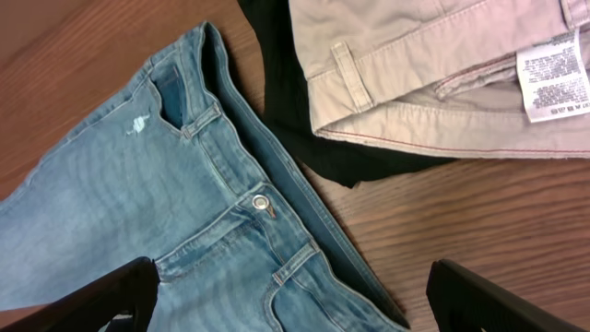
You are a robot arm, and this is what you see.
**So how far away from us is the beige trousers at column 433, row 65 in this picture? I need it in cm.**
20.7 cm, roughly.

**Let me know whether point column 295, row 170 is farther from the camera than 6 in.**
yes

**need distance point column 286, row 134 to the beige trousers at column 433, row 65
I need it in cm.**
I'd say 12.9 cm.

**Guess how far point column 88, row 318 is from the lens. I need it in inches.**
2.6 in, roughly.

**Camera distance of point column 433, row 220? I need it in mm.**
About 268 mm.

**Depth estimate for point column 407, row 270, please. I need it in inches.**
Approximately 10.8 in.

